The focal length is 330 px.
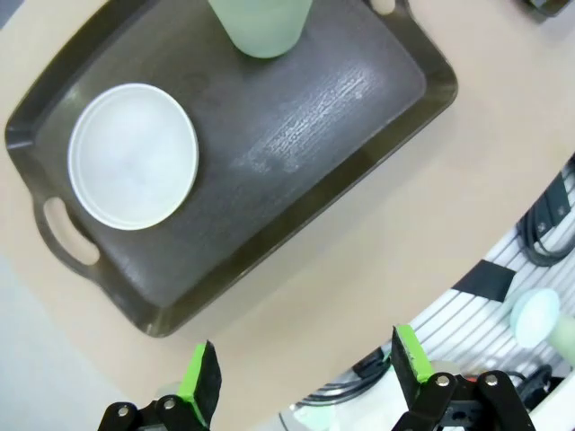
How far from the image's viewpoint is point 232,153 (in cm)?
27.1

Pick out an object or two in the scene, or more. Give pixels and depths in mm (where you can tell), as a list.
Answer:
- upright pale green cup (260,19)
- white bowl (133,155): 251 mm

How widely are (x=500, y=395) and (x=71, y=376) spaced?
0.409 meters

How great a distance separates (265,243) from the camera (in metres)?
0.279

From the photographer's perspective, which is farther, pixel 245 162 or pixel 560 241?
pixel 560 241

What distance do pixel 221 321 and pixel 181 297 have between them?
46 millimetres

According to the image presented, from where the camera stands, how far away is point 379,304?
0.320m

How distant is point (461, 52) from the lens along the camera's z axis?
0.929ft

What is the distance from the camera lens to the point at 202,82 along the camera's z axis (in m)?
0.256

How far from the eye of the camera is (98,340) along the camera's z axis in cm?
29.0

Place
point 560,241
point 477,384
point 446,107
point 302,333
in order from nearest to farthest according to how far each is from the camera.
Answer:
1. point 477,384
2. point 446,107
3. point 302,333
4. point 560,241

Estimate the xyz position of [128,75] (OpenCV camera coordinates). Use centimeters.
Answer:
(-13.5, -13.0, 24.7)

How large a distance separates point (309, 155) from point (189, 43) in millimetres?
147

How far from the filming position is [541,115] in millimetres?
309

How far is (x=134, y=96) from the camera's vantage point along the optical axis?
0.237 m

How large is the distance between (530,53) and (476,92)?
0.132 metres

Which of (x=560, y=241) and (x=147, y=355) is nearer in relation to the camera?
(x=147, y=355)

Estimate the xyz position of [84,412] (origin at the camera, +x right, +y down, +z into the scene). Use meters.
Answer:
(-0.254, 0.245, 0.314)
